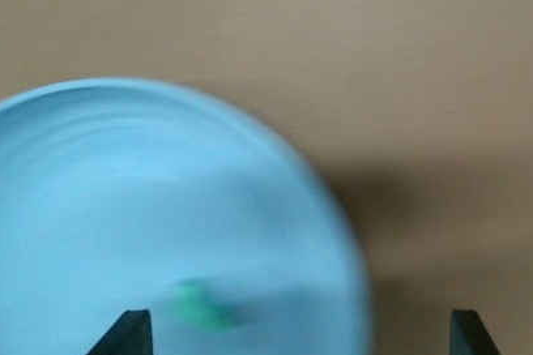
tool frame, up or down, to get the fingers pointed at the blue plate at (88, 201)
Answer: up
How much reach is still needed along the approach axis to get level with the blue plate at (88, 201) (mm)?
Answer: 57
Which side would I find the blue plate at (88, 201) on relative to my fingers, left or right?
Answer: left
